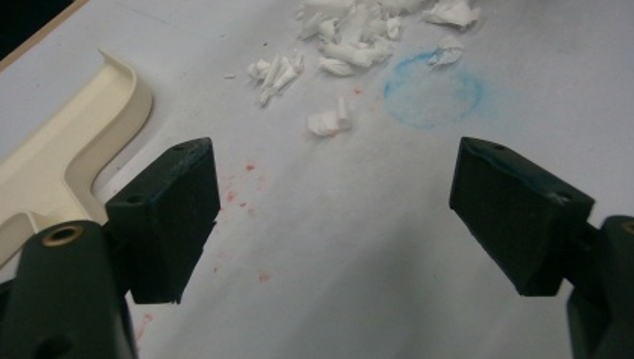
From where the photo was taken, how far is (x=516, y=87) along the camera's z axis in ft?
0.480

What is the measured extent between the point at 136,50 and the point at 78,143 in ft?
0.305

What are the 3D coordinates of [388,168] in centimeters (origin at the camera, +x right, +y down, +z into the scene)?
(3.2, -0.5, 14.5)

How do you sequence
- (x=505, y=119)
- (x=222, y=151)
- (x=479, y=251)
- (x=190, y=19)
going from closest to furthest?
(x=479, y=251) → (x=505, y=119) → (x=222, y=151) → (x=190, y=19)

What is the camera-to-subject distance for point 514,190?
7.8 cm

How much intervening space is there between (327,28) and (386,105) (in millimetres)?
76

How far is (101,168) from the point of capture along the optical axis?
20.0 centimetres

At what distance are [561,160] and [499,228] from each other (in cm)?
6.5

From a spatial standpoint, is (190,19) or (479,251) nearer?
(479,251)

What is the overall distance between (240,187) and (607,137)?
0.509 ft

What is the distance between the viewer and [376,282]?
0.124m

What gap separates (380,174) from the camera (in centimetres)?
14.5

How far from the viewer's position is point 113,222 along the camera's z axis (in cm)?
7.1

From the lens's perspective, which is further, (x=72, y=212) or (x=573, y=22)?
(x=72, y=212)

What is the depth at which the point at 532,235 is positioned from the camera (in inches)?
2.93

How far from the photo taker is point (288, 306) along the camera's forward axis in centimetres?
12.9

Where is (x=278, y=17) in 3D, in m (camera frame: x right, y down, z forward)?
(-0.026, -0.113, 0.228)

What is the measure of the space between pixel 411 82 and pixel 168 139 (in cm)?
14.4

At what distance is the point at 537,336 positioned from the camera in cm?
10.2

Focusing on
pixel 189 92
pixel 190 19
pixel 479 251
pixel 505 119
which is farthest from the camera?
pixel 190 19

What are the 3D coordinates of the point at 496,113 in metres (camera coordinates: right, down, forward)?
(0.078, -0.029, 0.143)

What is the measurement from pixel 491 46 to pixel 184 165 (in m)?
0.155

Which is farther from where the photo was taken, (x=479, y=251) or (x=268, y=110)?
(x=268, y=110)
